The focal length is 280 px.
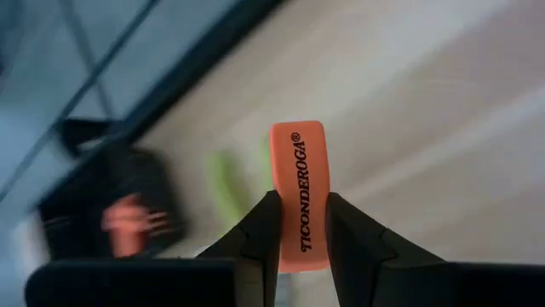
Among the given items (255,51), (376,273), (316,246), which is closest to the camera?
(376,273)

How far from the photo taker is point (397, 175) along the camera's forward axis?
0.575 ft

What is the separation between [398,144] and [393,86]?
0.124 ft

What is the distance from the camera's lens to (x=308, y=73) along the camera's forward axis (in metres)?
0.20

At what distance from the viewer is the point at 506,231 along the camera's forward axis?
0.15 metres

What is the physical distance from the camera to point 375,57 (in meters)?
0.18

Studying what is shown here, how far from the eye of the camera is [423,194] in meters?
0.17

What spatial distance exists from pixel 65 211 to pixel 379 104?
32.8 cm

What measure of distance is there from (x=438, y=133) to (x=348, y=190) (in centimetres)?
6.6

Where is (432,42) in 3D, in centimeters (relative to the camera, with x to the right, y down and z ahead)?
(9.7, -7.1, 16.9)

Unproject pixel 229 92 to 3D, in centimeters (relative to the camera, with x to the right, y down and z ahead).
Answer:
(-3.8, -5.4, 23.4)

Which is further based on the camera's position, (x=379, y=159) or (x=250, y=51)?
(x=250, y=51)

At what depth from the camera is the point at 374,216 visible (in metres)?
0.18

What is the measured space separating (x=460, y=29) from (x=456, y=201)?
10.2 cm

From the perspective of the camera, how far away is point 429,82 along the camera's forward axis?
169 mm

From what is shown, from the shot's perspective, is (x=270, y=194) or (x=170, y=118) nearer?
(x=270, y=194)

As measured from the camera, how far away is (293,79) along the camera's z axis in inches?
8.23

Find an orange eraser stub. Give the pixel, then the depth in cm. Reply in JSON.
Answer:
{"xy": [300, 184], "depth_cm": 10.2}
